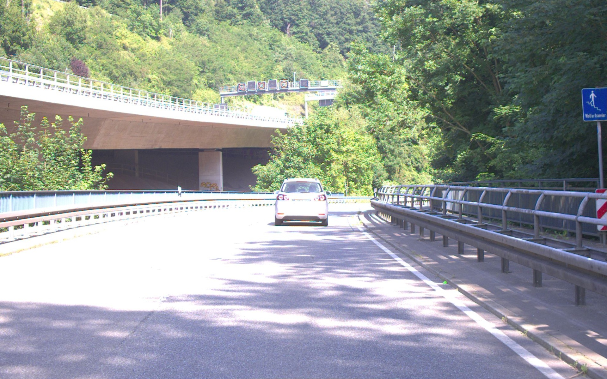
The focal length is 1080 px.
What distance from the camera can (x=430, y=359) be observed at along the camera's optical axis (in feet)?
29.4

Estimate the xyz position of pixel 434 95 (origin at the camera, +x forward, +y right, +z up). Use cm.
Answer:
(4575, 564, 378)

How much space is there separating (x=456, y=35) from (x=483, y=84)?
3474mm

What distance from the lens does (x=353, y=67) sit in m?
45.7

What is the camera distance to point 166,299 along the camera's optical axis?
13131mm

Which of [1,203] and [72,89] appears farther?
[72,89]

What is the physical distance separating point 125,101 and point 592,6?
50.0 m

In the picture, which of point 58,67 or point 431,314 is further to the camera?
point 58,67

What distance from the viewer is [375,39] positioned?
45.6 metres

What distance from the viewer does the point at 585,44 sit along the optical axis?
24.1 m

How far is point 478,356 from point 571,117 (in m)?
17.6

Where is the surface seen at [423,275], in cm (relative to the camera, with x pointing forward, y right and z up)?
(1637, 184, -135)

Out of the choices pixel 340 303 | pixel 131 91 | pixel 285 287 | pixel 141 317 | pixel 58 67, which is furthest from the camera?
pixel 131 91

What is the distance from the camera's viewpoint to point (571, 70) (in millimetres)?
26847

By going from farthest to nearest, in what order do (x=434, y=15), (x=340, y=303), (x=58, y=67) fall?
(x=58, y=67), (x=434, y=15), (x=340, y=303)

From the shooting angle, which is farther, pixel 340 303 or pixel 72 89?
pixel 72 89

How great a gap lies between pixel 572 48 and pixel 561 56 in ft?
9.11

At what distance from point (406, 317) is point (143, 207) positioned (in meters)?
27.8

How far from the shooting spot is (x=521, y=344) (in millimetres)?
9860

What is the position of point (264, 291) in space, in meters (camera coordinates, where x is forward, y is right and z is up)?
(14.10, -0.49, -1.37)

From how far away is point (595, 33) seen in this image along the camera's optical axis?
85.3 ft

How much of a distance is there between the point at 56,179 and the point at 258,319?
27.7 meters

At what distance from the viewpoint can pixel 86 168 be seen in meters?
40.1
